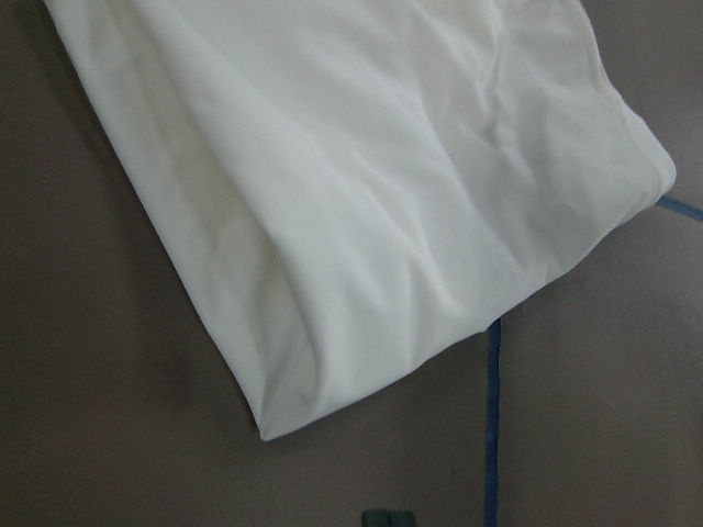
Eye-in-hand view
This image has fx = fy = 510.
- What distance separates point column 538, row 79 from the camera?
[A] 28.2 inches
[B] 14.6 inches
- B
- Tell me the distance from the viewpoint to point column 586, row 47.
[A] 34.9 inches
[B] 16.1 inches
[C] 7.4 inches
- B
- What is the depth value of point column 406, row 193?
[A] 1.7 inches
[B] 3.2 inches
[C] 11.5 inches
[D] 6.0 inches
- C
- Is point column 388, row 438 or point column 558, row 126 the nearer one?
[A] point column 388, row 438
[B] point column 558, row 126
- A
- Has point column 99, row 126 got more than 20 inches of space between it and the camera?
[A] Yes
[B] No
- B
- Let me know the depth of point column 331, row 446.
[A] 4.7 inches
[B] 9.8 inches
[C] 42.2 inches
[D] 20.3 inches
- B
